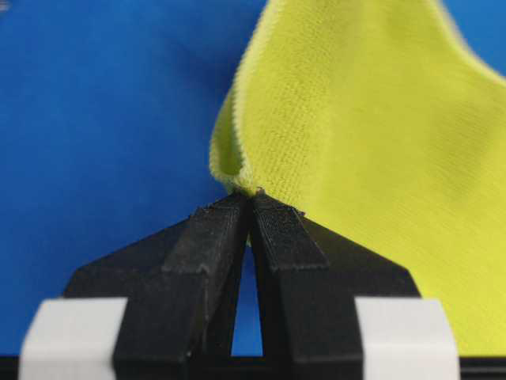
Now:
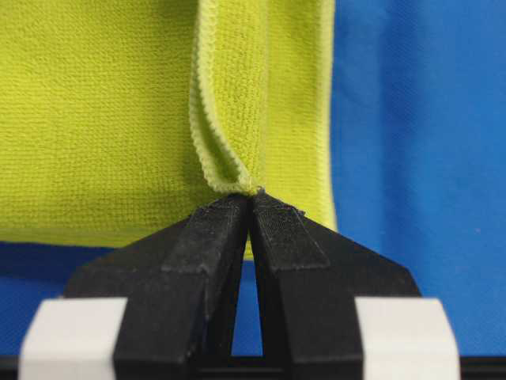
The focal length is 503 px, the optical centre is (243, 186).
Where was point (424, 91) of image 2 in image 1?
out of view
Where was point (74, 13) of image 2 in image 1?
out of view
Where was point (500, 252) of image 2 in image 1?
out of view
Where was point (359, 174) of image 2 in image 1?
out of view
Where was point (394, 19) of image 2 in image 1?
out of view
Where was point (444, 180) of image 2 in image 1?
out of view
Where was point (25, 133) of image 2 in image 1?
out of view
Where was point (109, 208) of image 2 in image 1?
out of view
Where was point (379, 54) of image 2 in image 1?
out of view
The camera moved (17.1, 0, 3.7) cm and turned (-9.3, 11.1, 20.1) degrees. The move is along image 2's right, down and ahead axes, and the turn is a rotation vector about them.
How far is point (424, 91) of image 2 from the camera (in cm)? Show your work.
Match in image 1: out of view, so can't triangulate
Estimated depth ~ 20.2 cm
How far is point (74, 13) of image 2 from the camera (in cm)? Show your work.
Match in image 1: out of view, so can't triangulate
Estimated depth ~ 18.7 cm
